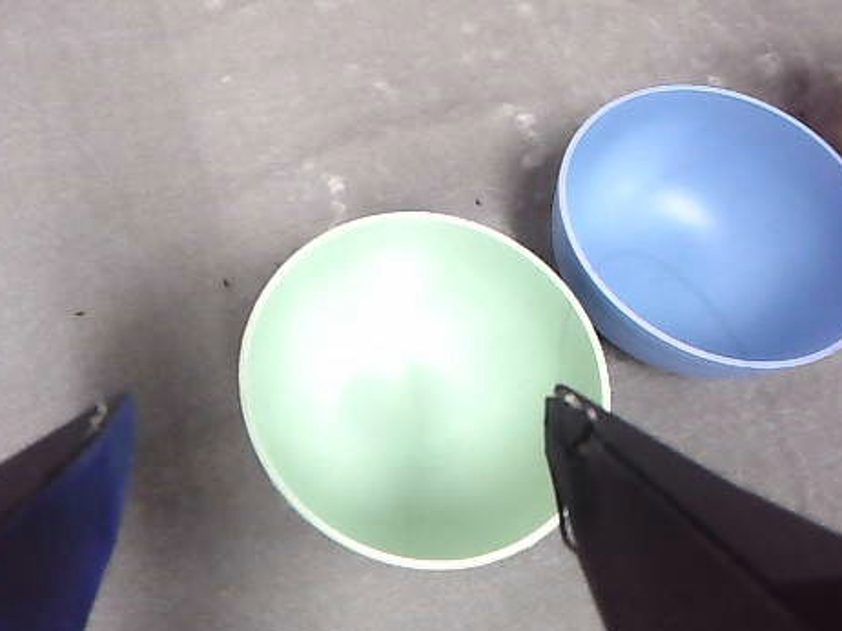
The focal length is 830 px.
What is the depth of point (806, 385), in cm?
41.8
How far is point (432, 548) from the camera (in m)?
0.316
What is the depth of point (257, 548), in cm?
36.8
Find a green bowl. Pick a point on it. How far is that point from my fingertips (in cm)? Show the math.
Where the fingertips would meet: pixel (341, 416), depth ≈ 13.3 cm
Green bowl: pixel (410, 340), depth ≈ 40.4 cm
Ahead = object depth − fingertip depth = 40.4 − 13.3 = 27.1 cm
Right of the fingertips ≈ 3.4 cm
Down from the fingertips ≈ 1.8 cm
Straight-line distance = √(ahead² + right² + down²) = √(27.1² + 3.4² + 1.8²) = 27.4 cm
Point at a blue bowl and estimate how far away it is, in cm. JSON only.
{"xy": [718, 237], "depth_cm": 43.7}
